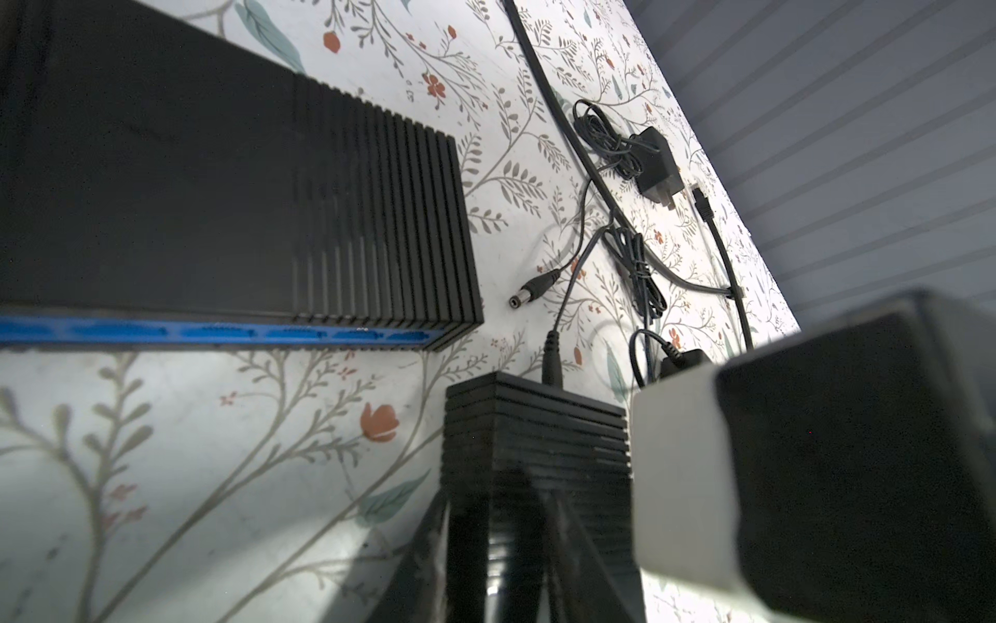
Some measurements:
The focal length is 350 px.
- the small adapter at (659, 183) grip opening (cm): 3.0
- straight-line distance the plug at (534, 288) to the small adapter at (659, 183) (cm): 19.9
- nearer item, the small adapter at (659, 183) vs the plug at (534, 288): plug
